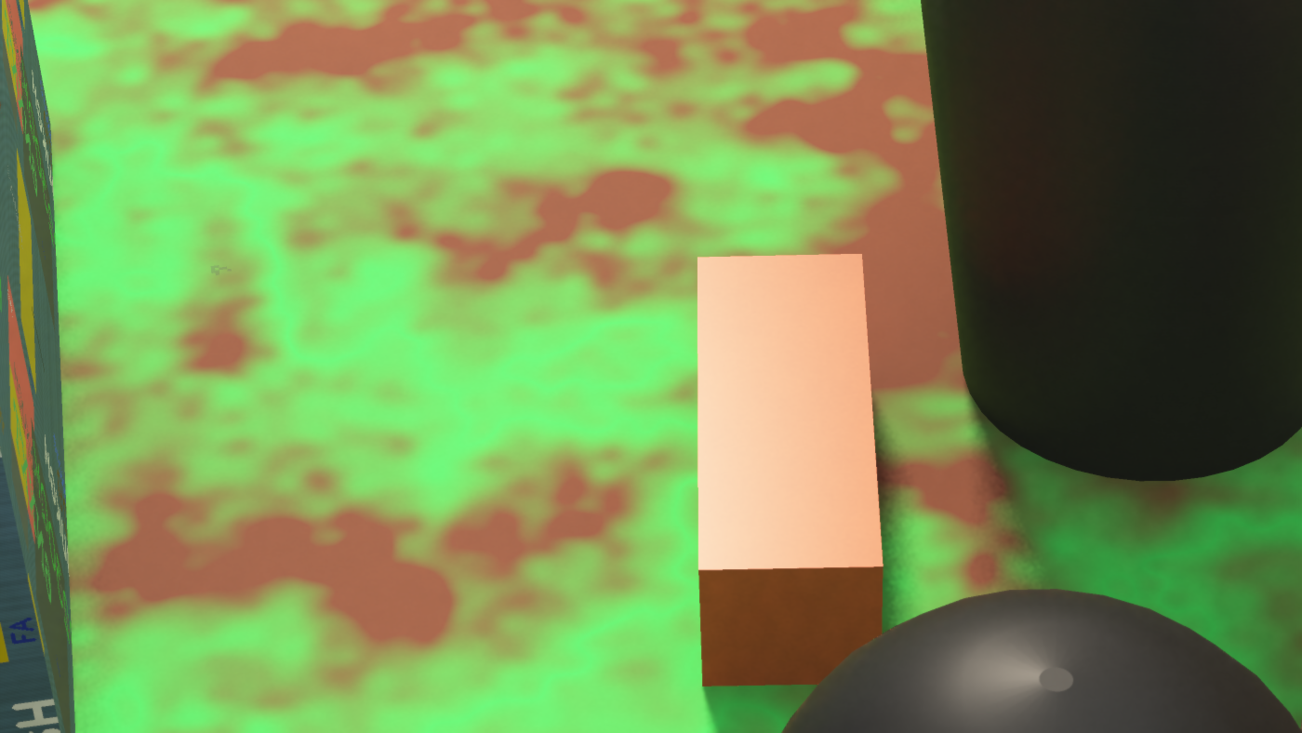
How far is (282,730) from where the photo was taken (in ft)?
1.39

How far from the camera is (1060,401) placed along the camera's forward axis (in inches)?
17.63

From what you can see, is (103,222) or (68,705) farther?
(103,222)

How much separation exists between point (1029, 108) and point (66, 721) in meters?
0.14

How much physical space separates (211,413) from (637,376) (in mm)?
62

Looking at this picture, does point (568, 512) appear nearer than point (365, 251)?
Yes

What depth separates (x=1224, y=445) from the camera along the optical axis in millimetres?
450

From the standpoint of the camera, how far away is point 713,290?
0.46 m

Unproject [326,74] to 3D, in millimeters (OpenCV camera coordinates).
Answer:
(-54, -48, 538)

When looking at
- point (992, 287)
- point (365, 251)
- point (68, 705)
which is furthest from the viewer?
point (365, 251)

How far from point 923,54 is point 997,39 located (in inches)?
5.01

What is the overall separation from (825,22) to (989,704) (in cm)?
23.4

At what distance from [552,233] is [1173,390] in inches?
4.27

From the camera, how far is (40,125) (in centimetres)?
50.4

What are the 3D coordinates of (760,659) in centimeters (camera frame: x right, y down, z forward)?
(1.4, 3.8, 42.2)

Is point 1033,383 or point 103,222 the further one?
point 103,222

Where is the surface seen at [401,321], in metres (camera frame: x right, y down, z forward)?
(-0.037, -0.007, 0.487)

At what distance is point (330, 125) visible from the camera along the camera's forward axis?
1.728ft

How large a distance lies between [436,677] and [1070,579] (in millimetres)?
86

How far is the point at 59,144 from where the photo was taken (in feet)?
1.72

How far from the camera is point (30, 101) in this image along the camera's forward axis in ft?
1.60

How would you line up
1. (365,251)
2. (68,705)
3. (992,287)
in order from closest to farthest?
(68,705) < (992,287) < (365,251)

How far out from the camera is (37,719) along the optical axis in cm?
39.8
